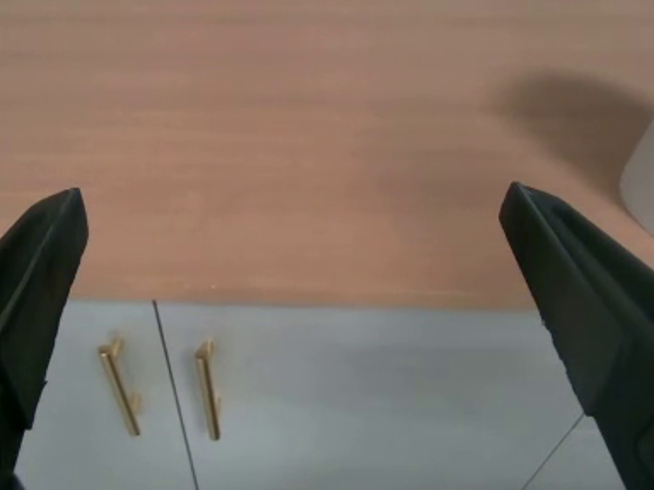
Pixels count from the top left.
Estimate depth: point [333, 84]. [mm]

The depth is 651 millimetres.

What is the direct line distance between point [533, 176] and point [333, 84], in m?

Just about 0.244 metres.

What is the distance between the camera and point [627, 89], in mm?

About 695 millimetres.

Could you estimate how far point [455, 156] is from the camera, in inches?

22.4 inches, roughly.

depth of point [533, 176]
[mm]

I'd say 556 millimetres.

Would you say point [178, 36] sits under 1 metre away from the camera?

Yep

